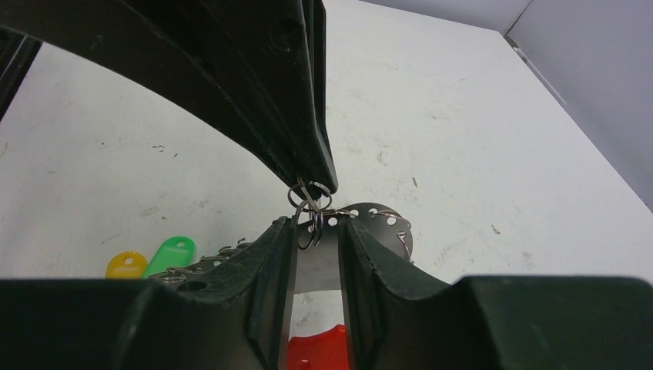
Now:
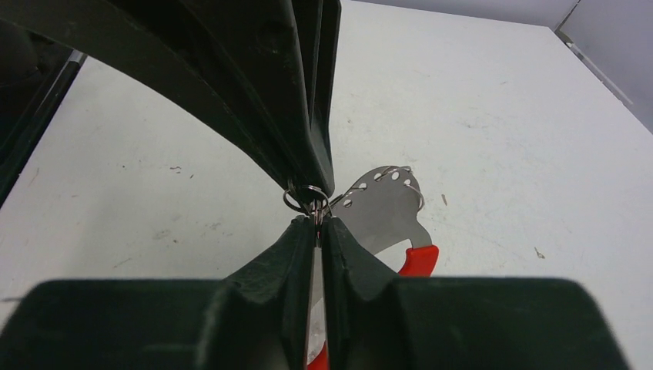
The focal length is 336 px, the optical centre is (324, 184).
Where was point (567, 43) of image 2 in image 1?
[514, 47]
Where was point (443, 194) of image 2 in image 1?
[413, 177]
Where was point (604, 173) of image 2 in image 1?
[546, 162]
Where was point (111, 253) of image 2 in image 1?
[97, 229]
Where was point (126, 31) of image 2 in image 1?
moved
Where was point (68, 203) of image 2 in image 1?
[44, 180]
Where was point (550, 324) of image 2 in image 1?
on the gripper
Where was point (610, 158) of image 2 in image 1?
[550, 149]
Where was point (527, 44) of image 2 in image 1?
[481, 45]
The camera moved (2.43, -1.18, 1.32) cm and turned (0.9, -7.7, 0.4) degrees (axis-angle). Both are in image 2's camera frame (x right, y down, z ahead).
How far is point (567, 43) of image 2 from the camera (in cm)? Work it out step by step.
Same point in image 1: (514, 47)
Lens distortion: small
With the camera's turn undone = (514, 47) rotated by (-0.9, 7.7, -0.4) degrees = (576, 39)
Parallax in x = 576 - 567 = 9 px, too small to triangulate
Depth ≈ 60.3 cm
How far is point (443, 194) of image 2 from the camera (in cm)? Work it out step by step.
Same point in image 1: (413, 177)
Lens distortion: small
With the camera's turn undone = (413, 177) rotated by (-0.9, 7.7, -0.4) degrees = (463, 181)
Parallax in x = 463 - 443 = 20 px
Pixels from centre = 463 - 324 = 139 px
Depth = (focal length × move right - pixels from centre × move ahead) / parallax = (336 × 2.43 - 139 × 1.32) / 20 = (816.48 - 183.48) / 20 = 633 / 20 = 31.6 cm
